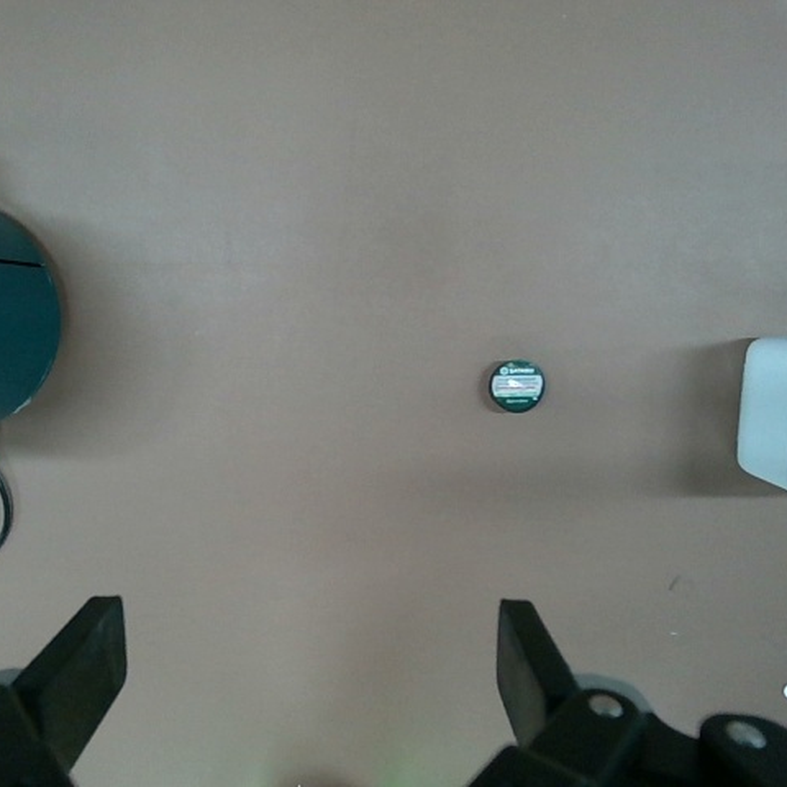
- If the black round disc slid sideways at a constant speed, which way, right or left, would get it out of the photo later?
Options: left | right
- left
- If you stood in front of the camera facing into its lens, which hand would be on the side of the black round disc: right or left?
Options: left | right
- left
